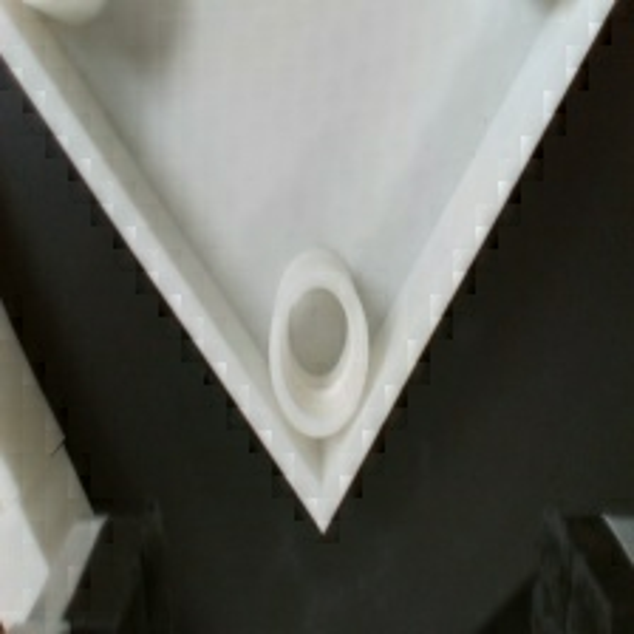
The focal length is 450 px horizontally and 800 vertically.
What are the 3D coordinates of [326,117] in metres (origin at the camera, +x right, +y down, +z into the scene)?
(0.002, -0.041, 0.166)

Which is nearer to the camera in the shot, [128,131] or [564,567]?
[564,567]

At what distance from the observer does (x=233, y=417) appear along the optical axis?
176 mm

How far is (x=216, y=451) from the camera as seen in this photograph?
177mm

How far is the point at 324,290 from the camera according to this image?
0.561 feet

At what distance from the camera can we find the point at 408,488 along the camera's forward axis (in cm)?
18.3

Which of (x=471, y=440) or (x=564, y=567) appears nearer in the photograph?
(x=564, y=567)

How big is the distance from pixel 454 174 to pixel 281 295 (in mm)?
71

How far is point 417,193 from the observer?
17.1 centimetres

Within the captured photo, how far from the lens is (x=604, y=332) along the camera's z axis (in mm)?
181

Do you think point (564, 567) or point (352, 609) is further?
point (352, 609)

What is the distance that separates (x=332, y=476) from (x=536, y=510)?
0.307 feet

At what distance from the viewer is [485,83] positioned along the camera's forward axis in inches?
6.59

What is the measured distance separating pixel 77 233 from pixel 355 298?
0.103 meters

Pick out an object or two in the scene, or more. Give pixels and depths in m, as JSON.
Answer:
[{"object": "round socket", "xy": [318, 346], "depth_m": 0.174}, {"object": "panel", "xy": [312, 142], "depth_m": 0.167}]

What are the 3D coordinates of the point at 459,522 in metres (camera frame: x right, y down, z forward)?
(0.057, 0.049, 0.186)

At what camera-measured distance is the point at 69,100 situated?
14.7 centimetres

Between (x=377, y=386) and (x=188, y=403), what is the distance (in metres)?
0.074
